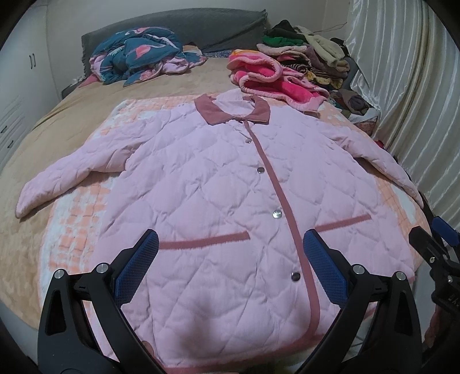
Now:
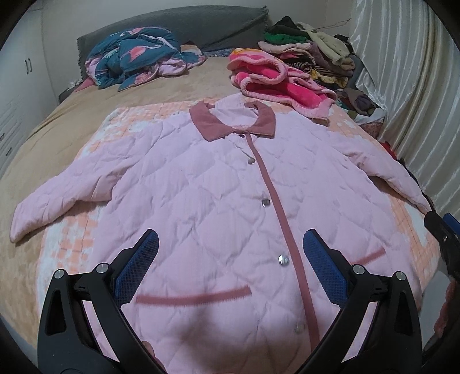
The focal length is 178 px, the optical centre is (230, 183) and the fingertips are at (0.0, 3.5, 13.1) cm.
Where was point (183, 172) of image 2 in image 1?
[190, 147]
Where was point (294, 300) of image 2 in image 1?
[288, 246]
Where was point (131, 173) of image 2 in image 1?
[144, 147]
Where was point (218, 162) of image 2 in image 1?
[220, 140]
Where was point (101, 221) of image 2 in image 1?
[114, 188]
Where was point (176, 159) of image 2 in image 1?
[184, 138]
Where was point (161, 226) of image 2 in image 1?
[172, 186]
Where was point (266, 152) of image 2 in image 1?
[261, 135]
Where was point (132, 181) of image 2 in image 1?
[145, 153]
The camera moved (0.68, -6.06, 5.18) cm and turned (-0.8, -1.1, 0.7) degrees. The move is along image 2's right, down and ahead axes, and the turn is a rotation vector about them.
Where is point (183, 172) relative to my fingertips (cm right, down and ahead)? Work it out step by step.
In image 1: (190, 147)
Lens distortion: small
Without the rotation = (190, 147) rotated by (0.8, 1.1, -0.7) degrees = (193, 145)
Parallax in y = 145 - 172 = -27 px
Pixels from centre = 145 - 183 = -38 px
Depth = (focal length × move down - pixels from centre × move ahead) / parallax = (178 × (-6.06) - (-38) × 5.18) / (-27) = (-1078.68 - (-196.84)) / (-27) = -881.84 / (-27) = 32.7 cm
Right of the camera ≈ -8.8 cm
Down from the camera ≈ -2.1 cm
From the fingertips = (right, down, depth) - fingertips = (-8.8, -2.1, 32.7) - (0.0, 3.5, 13.1) = (-8.8, -5.6, 19.6) cm
Between the fingers? no
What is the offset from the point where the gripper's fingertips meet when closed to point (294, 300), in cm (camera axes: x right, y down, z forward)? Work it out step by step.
In image 1: (288, 246)
Lens distortion: too large to triangulate
Depth by eye ≈ 17.3 cm
Right of the camera ≈ 7.9 cm
Down from the camera ≈ 14.4 cm
From the fingertips = (right, down, depth) - fingertips = (7.9, 14.4, 17.3) - (0.0, 3.5, 13.1) = (7.9, 10.9, 4.2) cm
Between the fingers? no
